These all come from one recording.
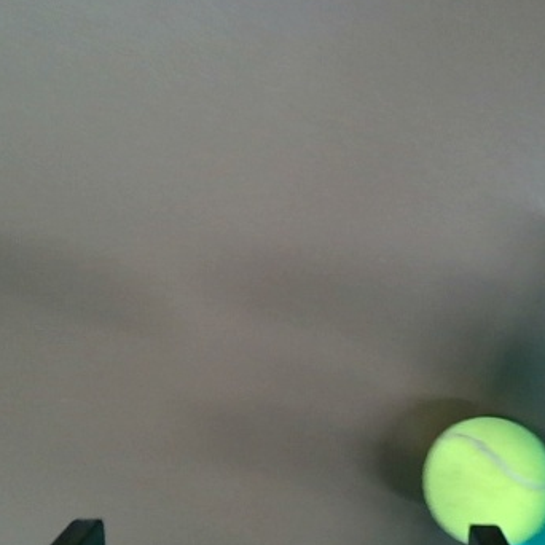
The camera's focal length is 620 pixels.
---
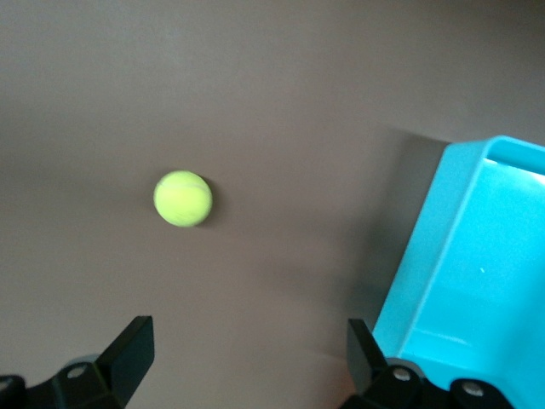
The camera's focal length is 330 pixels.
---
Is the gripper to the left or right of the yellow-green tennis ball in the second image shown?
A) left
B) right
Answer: B
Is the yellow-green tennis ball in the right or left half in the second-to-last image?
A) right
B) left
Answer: A
